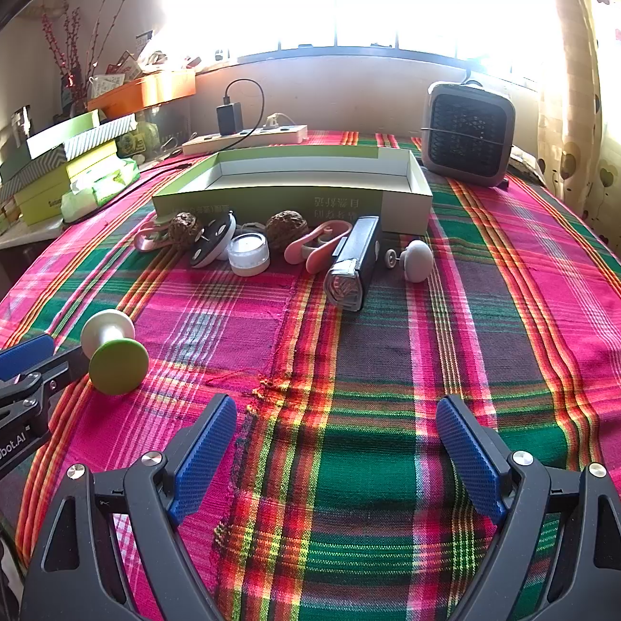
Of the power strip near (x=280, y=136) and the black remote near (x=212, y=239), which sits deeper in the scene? the power strip
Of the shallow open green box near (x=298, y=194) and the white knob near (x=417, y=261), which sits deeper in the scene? the shallow open green box
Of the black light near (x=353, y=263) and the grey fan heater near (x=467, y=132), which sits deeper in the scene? the grey fan heater
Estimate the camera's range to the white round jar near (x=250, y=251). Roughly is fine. approx. 18 cm
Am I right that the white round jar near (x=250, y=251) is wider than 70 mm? no
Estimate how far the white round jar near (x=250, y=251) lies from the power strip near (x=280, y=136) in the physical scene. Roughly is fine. approx. 40 cm
